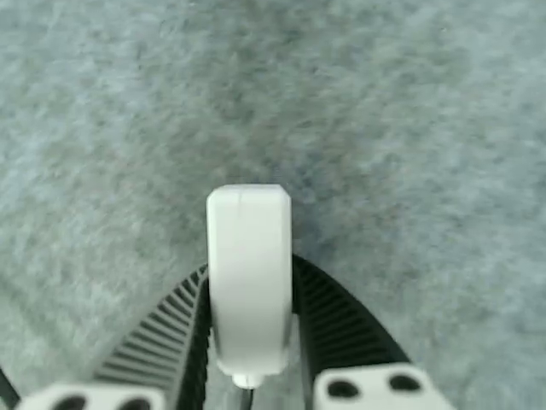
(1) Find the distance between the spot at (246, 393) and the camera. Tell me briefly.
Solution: Approximately 12.8 centimetres.
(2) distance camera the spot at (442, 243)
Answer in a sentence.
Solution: That's 11.8 centimetres.
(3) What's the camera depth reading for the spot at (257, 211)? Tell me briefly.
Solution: About 10.2 centimetres.
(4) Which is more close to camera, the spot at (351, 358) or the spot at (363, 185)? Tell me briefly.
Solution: Should be the spot at (351, 358).
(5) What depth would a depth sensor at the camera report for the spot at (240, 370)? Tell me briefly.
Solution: Roughly 10.6 centimetres from the viewpoint.
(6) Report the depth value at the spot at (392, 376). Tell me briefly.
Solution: Estimated at 7.5 centimetres.
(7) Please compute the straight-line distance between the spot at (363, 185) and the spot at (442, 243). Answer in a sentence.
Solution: I'd say 3.0 centimetres.
